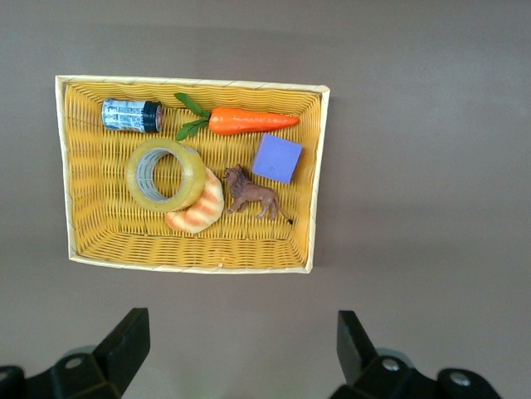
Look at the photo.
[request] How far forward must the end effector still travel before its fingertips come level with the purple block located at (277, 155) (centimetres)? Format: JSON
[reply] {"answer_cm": 33.1}
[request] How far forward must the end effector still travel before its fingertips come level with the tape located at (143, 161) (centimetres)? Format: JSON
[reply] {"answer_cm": 34.4}
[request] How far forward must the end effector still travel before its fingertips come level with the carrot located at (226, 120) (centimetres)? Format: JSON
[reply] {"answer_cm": 35.2}
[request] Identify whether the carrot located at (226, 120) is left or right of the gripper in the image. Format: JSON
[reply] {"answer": "left"}
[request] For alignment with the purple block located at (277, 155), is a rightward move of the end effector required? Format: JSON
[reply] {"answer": true}
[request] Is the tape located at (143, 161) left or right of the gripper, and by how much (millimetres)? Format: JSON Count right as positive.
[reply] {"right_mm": -178}
